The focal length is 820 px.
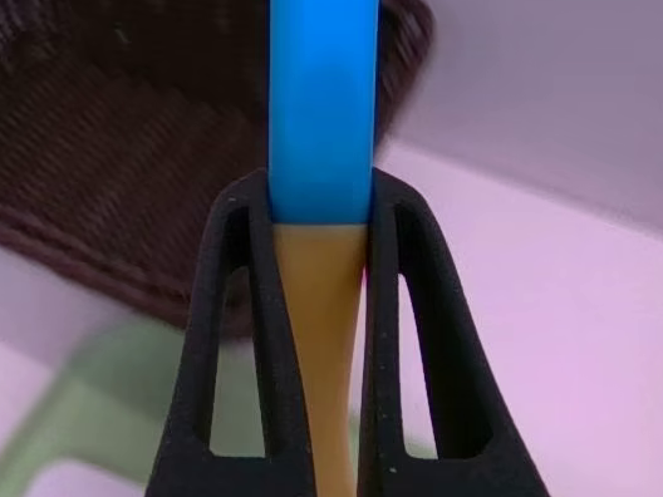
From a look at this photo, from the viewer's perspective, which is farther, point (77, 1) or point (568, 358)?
point (77, 1)

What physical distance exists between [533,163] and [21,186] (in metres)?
0.277

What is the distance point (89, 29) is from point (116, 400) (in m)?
0.233

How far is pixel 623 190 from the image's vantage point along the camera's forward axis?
429 millimetres

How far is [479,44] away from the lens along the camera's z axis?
1.299 ft

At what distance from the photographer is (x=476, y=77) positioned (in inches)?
16.24

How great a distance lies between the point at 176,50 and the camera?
1.496 feet

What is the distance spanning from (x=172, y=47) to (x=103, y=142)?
2.64 inches

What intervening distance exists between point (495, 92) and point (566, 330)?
4.78 inches

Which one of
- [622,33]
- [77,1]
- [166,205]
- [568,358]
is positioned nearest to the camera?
[622,33]

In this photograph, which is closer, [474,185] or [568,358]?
[568,358]

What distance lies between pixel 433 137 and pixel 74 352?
226mm

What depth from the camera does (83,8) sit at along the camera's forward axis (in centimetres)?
46.8

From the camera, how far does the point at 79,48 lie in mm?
489

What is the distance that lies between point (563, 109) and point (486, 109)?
0.040 meters

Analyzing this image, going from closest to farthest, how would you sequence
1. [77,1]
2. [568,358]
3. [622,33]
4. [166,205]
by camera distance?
[622,33] < [568,358] < [166,205] < [77,1]

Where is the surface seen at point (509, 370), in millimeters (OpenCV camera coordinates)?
(81, 57, 392)

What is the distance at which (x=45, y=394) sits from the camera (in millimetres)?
378

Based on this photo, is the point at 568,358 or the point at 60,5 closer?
the point at 568,358

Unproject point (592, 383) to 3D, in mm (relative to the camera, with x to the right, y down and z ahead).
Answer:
(117, 61, 388)

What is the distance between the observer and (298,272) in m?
0.115

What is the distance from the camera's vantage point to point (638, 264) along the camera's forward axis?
42.6 cm

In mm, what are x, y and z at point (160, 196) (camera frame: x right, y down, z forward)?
(-93, -28, 433)
